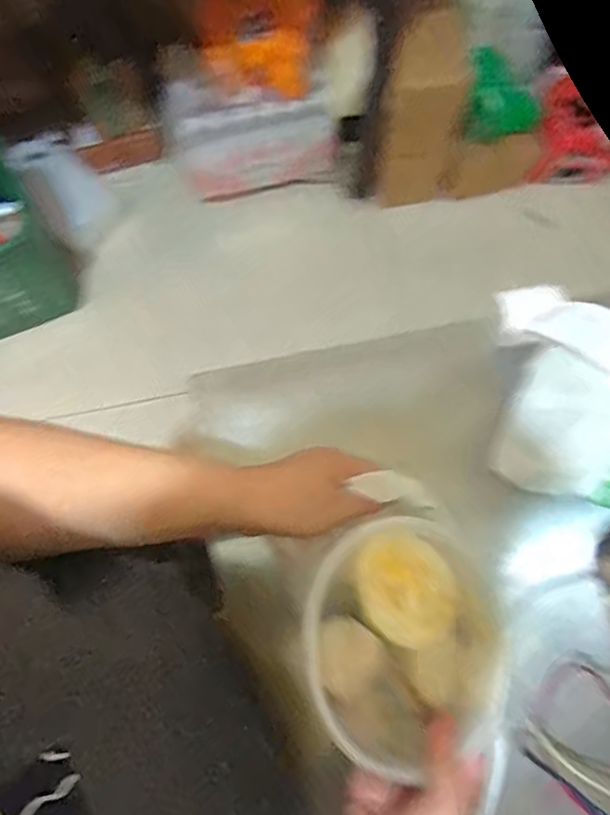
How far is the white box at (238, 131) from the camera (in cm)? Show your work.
Opposite edges: (166, 138), (337, 138)
Real size ≈ 38.6 cm
Apparent size = 337 - 166 = 171 px
Focal length ≈ 570 px
Depth = focal length * real size / apparent size = 570 * 38.6 / 171 = 128.7 cm
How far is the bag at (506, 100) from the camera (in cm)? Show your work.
Opposite edges: (488, 45), (488, 143)
Real size ≈ 21.1 cm
Apparent size = 143 - 45 = 98 px
Depth = focal length * real size / apparent size = 570 * 21.1 / 98 = 122.7 cm
